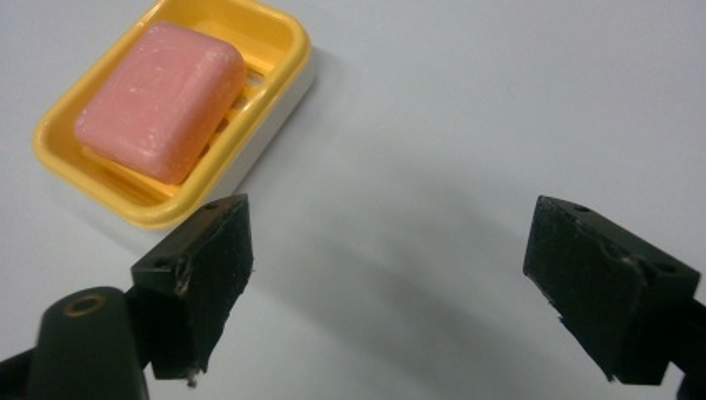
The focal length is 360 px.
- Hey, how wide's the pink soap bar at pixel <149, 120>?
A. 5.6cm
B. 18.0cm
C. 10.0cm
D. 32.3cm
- A
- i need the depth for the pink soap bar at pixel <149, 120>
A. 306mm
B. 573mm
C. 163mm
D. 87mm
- C
